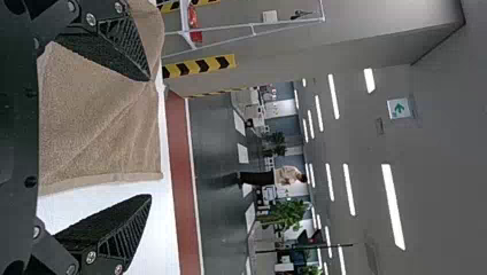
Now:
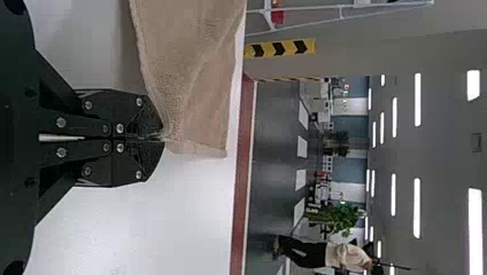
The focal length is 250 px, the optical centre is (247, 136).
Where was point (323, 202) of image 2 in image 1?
[271, 202]
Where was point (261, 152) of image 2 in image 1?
[203, 166]
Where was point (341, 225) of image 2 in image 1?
[291, 220]
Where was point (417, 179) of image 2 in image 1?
[345, 164]
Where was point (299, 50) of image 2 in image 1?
[222, 66]
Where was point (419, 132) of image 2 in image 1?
[340, 123]
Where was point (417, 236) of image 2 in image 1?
[354, 214]
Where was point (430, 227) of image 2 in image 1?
[361, 204]
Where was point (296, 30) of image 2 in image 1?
[216, 47]
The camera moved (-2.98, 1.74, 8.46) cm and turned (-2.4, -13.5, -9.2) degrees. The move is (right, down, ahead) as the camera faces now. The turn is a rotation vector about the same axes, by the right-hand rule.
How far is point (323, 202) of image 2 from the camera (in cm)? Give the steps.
Match in image 1: (271, 202)
Lens distortion: small
Without the rotation = (271, 202) rotated by (2.4, 13.5, 9.2) degrees = (321, 202)
Parallax in x = 321 - 323 = -2 px, too small to triangulate
Depth ≈ 907.0 cm
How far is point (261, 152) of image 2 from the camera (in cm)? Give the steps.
Match in image 1: (203, 166)
Lens distortion: small
Without the rotation = (203, 166) rotated by (2.4, 13.5, 9.2) degrees = (259, 152)
Parallax in x = 259 - 261 = -2 px, too small to triangulate
Depth ≈ 366.9 cm
